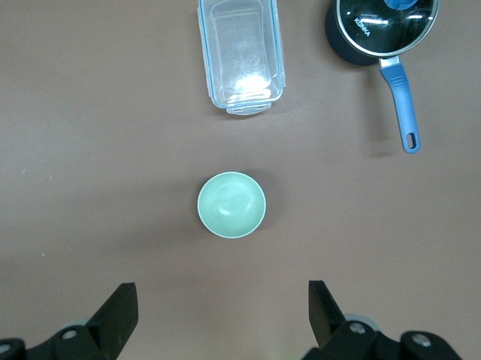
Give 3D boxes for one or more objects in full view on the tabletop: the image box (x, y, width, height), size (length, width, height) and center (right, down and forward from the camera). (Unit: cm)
mint green bowl: [198, 172, 68, 66]; [13.5, 13.2, 2.8]; [-1.8, 5.1, 60.4] cm

